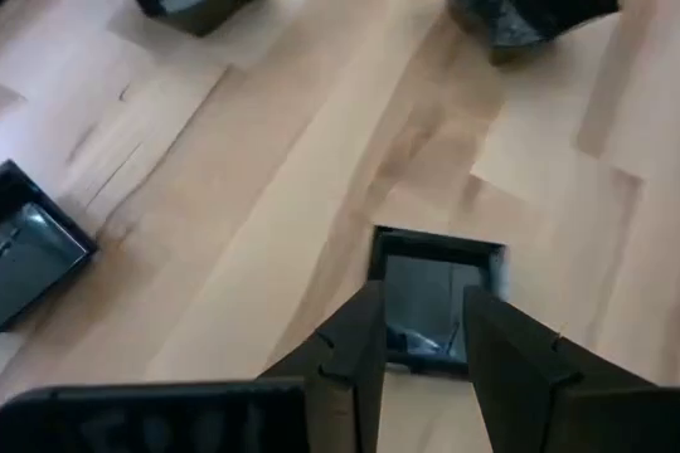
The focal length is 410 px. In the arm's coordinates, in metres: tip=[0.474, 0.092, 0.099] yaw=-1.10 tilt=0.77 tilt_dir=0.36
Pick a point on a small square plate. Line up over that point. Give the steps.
Small square plate: pixel (426, 271)
Going straight down, the gripper lands at: (396, 343)
Offset right in the image ≈ 0.015 m
Offset up in the image ≈ 0.033 m
Image right, in the arm's axes = (cos(yaw), sin(yaw)) = (cos(-1.10), sin(-1.10)) = (0.454, -0.891)
Image up, in the arm's axes = (-sin(yaw), cos(yaw)) = (0.891, 0.454)
Move = offset right * image right + offset up * image up = 0.015 * (0.454, -0.891) + 0.033 * (0.891, 0.454) = (0.036, 0.002) m
Goal = tip + move = (0.474, 0.092) + (0.036, 0.002) = (0.510, 0.094) m
Length of the move = sqrt(0.036^2 + 0.002^2) = 0.036 m
Already lined up (within 0.02 m)? 0.036 >= 0.02, so no
